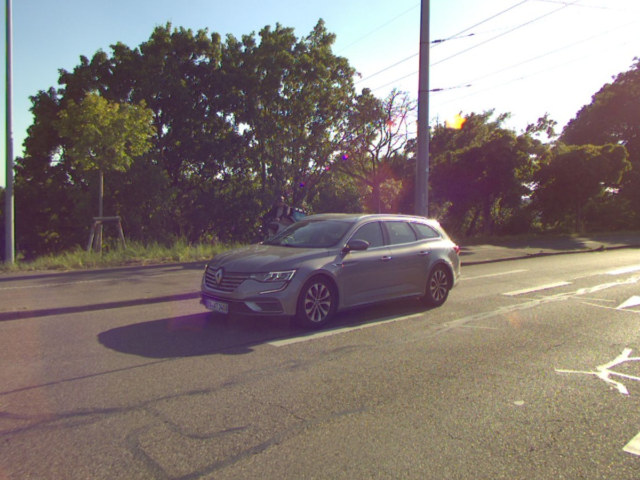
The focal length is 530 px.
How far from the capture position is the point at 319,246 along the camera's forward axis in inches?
290

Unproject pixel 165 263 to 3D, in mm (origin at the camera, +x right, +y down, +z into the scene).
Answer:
(-3515, 511, 11722)

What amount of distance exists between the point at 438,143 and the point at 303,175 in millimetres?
16209

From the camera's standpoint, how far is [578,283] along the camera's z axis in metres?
12.0

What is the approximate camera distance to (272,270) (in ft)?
22.2

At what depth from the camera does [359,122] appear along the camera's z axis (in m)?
20.4

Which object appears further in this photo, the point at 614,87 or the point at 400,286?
the point at 614,87

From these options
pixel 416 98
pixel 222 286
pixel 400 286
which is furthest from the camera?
pixel 416 98

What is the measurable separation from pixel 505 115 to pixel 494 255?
36.9m

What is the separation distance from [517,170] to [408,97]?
801cm

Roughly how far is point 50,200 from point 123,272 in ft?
31.0

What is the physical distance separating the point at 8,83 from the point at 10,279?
12.3 ft

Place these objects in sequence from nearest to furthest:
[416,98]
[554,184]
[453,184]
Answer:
[416,98] → [453,184] → [554,184]

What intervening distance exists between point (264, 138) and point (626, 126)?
46.5m

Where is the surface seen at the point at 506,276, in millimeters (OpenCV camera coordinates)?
(4249, 776, 12991)

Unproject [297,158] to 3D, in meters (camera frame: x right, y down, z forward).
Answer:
(-0.95, -3.19, 21.49)

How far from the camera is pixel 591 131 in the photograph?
6482cm

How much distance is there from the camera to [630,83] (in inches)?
2218

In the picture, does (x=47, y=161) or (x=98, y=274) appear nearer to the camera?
(x=98, y=274)

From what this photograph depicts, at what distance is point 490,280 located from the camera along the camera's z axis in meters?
12.1

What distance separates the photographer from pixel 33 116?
18.8 meters

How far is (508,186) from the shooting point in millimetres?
25664

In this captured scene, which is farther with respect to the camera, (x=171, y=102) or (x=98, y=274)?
(x=171, y=102)
